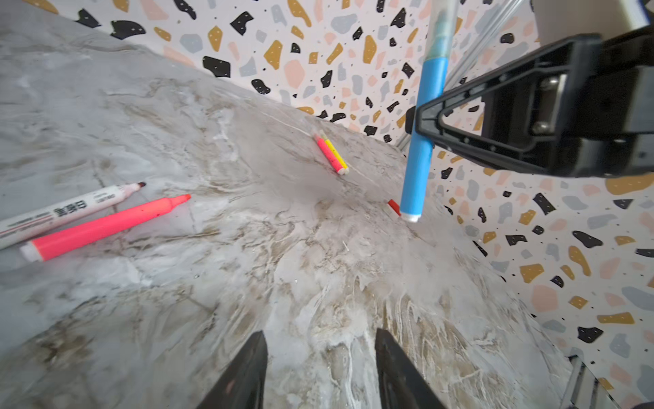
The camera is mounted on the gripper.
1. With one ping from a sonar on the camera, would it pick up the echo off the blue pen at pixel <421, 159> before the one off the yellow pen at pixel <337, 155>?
yes
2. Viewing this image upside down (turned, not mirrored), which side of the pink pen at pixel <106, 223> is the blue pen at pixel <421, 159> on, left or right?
left
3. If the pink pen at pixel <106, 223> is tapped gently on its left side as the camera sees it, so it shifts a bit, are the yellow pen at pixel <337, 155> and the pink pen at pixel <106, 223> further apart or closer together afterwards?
closer together
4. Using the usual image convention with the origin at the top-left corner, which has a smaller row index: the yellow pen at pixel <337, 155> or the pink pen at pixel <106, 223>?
the yellow pen
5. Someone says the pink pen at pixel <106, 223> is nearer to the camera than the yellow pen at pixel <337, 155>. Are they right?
yes
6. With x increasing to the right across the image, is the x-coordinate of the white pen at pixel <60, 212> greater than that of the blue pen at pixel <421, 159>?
no
